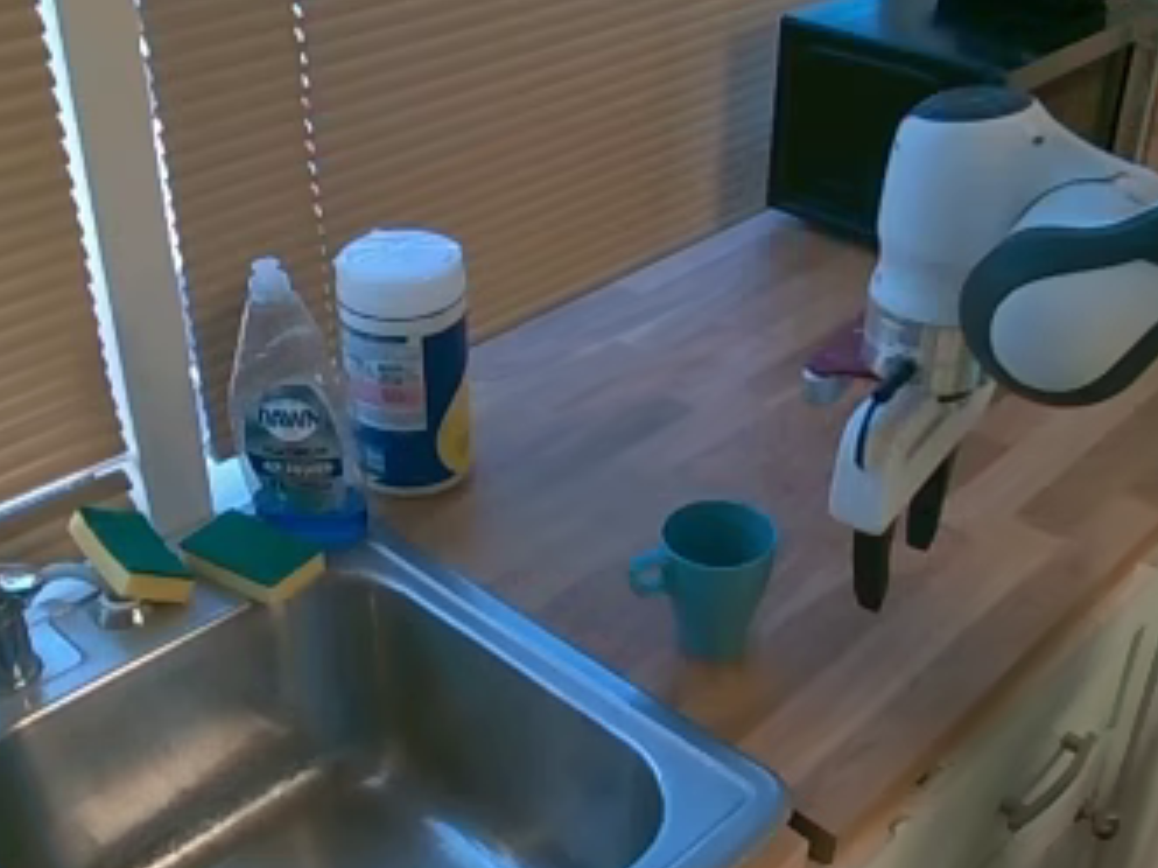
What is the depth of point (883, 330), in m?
0.877
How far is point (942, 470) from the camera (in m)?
0.989
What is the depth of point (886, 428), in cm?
85.0
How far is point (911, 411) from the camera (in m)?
0.862
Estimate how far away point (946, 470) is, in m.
0.987
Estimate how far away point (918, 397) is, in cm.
87.4
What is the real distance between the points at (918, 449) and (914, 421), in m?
0.033
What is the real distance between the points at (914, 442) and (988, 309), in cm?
16.4
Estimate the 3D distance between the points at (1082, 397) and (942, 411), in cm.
17.9
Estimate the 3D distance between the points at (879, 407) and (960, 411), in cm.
11.9
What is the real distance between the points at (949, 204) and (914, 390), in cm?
12.6
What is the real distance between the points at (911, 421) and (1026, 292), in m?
0.153
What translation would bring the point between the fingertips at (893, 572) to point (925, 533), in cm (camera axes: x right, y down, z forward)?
2.8, -2.6, 2.0
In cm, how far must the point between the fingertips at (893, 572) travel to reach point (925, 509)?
5.2
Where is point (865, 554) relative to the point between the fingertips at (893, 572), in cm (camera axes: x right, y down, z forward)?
-3.5, -1.9, -6.1
